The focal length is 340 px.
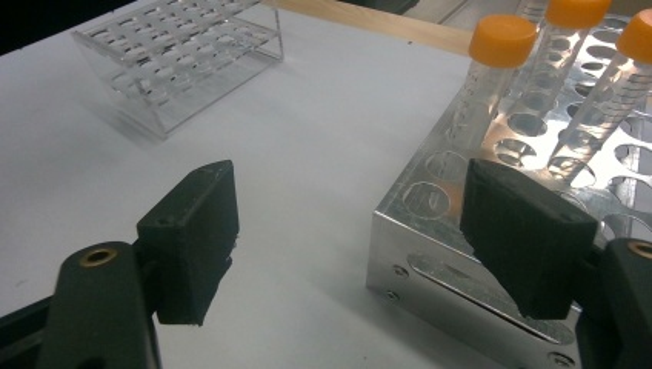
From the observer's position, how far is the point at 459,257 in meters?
0.125

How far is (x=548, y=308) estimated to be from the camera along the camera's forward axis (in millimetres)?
74

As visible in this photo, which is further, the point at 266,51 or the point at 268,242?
the point at 266,51

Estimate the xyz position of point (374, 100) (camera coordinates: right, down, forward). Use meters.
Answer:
(0.045, -0.077, 0.308)

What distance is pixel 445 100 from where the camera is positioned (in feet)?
0.994

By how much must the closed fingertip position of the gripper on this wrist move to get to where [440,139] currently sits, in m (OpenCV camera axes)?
(0.047, -0.029, 0.051)

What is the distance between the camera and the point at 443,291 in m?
0.148

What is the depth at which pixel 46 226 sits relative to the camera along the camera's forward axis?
231 mm

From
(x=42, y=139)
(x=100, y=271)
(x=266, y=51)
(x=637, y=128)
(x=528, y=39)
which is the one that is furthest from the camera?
(x=266, y=51)

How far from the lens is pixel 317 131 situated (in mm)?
284

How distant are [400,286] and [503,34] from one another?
0.119 m

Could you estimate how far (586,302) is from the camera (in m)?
0.068

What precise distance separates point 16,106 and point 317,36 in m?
0.319

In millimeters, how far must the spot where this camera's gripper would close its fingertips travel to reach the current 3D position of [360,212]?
117

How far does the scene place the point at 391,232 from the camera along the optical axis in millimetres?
140

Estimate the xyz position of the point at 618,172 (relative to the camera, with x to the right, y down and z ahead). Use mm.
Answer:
(127, -5, 143)

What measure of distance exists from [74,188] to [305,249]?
18.8cm

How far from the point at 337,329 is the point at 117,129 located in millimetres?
259

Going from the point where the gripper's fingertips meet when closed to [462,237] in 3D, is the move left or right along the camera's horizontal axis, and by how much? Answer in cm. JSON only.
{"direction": "right", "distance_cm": 4.4}

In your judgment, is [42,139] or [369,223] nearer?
[369,223]

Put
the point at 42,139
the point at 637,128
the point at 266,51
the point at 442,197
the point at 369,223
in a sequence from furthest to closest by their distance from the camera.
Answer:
the point at 266,51 → the point at 42,139 → the point at 369,223 → the point at 637,128 → the point at 442,197

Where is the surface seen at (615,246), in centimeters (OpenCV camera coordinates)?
(5.6, 1.2, 6.4)

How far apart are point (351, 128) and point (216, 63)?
0.138 metres

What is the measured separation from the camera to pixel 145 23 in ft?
0.913

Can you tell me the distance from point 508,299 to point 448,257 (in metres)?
0.029

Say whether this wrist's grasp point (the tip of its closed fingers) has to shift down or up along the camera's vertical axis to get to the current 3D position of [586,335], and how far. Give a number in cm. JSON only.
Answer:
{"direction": "down", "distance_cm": 2.3}

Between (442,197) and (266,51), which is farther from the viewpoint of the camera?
(266,51)
